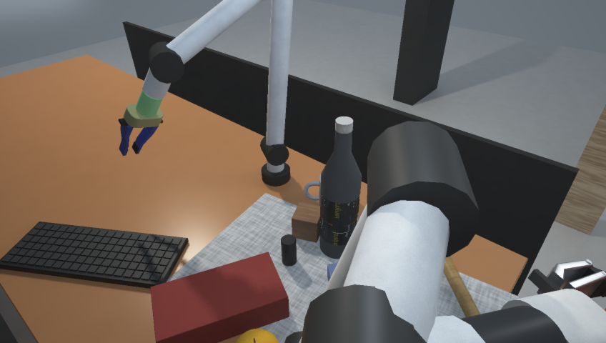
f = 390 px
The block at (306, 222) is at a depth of 82cm.
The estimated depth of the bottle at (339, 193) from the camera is 71cm.
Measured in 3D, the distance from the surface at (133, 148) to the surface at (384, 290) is 77cm.
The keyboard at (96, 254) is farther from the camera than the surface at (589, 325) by 53cm.
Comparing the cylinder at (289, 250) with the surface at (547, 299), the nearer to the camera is the surface at (547, 299).
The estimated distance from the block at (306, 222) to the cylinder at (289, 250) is 8cm.
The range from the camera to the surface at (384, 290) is 22cm.
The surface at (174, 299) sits 66cm from the camera.
